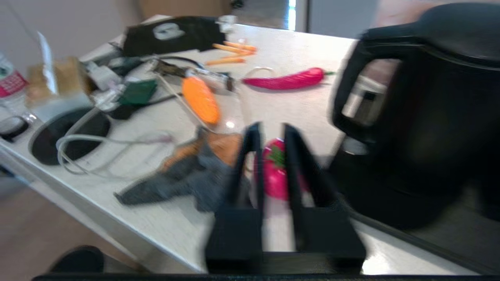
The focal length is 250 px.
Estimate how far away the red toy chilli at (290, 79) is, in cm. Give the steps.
True span ≈ 16.7 cm
Edges: (254, 85), (333, 74)
Span in the image = √((333 − 254)² + (85 − 74)²) = 80 px
Depth = focal length × true span ÷ span in the image = 250 × 16.7 ÷ 80 = 52.2 cm
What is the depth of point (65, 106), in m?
0.491
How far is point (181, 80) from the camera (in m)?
0.547
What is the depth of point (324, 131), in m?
0.422
